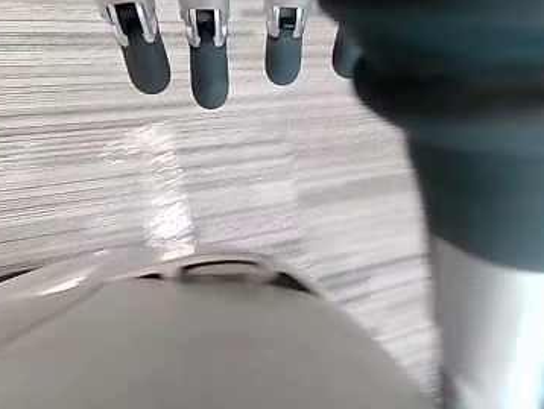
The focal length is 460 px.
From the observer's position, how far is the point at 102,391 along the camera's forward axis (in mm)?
201

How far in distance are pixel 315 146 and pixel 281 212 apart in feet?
0.369

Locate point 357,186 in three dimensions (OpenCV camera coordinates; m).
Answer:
(0.129, -0.030, 0.704)

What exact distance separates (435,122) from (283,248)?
0.578 m

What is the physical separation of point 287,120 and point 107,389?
50.5cm

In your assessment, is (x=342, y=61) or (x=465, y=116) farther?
(x=342, y=61)

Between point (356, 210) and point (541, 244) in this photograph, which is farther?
point (356, 210)

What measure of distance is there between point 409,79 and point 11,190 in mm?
523

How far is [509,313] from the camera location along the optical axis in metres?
0.074

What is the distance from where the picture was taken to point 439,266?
80 mm

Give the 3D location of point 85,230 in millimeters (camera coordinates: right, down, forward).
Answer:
(-215, 29, 521)

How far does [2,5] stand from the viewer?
0.489 meters

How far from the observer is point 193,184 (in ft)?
1.920

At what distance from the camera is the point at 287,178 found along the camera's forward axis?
2.130 ft

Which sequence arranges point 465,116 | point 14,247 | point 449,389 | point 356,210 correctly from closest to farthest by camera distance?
point 465,116
point 449,389
point 14,247
point 356,210

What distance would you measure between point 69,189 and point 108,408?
1.239ft

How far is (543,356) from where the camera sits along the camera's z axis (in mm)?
75

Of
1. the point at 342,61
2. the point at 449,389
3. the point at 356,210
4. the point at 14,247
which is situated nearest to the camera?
the point at 449,389

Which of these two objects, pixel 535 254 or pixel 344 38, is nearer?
pixel 535 254

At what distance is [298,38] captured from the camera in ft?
0.542

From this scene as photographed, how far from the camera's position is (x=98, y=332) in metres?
0.196

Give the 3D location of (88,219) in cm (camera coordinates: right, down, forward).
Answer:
(-21.3, 1.7, 52.4)

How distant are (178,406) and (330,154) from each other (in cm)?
53.3
